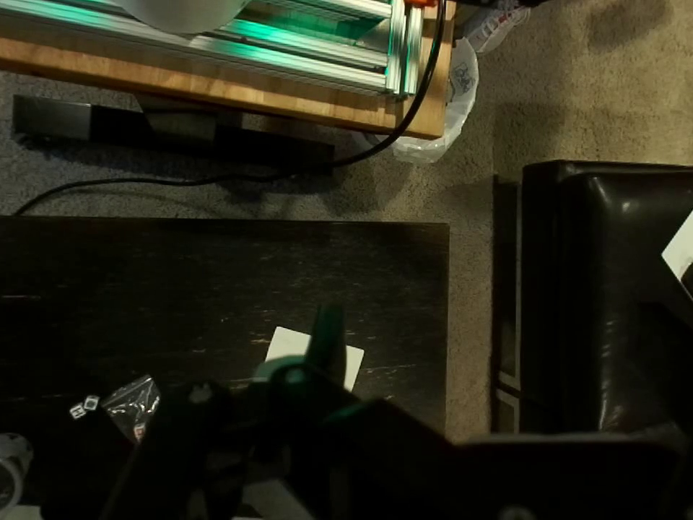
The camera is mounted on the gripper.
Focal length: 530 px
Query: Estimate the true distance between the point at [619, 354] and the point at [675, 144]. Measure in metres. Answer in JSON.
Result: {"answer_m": 0.96}
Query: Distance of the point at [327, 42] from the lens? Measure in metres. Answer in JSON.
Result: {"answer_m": 0.64}
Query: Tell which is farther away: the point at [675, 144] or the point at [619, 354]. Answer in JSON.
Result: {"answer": "point at [675, 144]"}
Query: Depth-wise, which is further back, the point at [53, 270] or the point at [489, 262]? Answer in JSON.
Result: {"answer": "point at [489, 262]"}
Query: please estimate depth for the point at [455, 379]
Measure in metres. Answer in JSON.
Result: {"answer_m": 1.53}
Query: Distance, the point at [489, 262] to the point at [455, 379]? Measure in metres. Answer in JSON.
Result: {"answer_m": 0.36}
